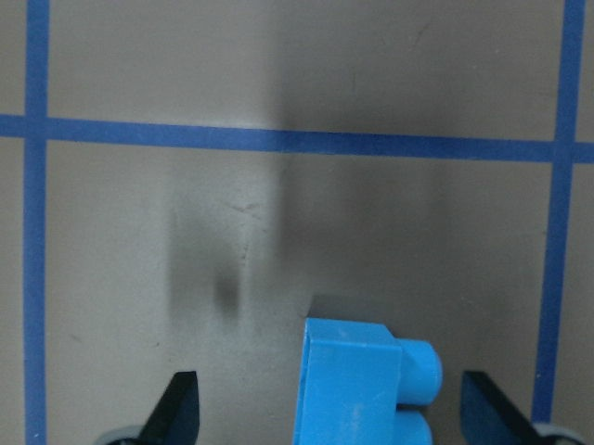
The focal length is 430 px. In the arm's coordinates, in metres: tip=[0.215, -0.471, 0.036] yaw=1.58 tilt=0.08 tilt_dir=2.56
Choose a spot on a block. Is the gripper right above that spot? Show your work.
Block: pixel (362, 384)
Spot straight below the gripper: (329, 366)
Error right in the picture ≈ 0.013 m
Error up in the picture ≈ -0.008 m
Picture right, in the arm's axes = (cos(yaw), sin(yaw)) = (cos(1.58), sin(1.58)) = (-0.009, 1.000)
Picture up, in the arm's axes = (-sin(yaw), cos(yaw)) = (-1.000, -0.009)
Move = error right · picture right + error up · picture up = 0.013 · (-0.009, 1.000) + (-0.008) · (-1.000, -0.009) = (0.008, 0.013) m
Goal = tip + move = (0.215, -0.471) + (0.008, 0.013) = (0.223, -0.458) m
Distance to move = √(0.008² + 0.013²) = 0.015 m
Lined up (within 0.02 m)? 0.015 < 0.02, so yes
